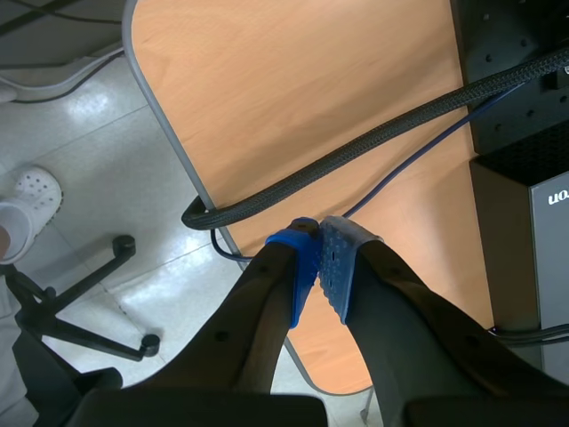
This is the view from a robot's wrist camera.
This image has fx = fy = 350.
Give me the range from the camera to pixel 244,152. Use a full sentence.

The depth of pixel 244,152 is 29.5 cm.

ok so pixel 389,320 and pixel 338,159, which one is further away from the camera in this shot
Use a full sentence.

Given pixel 389,320 and pixel 338,159, the farther one from the lens is pixel 338,159.

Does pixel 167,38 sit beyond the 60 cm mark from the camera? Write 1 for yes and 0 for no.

0

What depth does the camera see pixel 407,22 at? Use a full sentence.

The z-distance from the camera to pixel 407,22 is 26.9 cm.

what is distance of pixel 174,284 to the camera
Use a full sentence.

The distance between the lens and pixel 174,284 is 122.0 cm.

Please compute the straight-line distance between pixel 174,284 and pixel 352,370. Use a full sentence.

Pixel 174,284 and pixel 352,370 sit about 93.1 cm from each other.

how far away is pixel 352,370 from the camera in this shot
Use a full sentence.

Pixel 352,370 sits 41.8 cm from the camera.

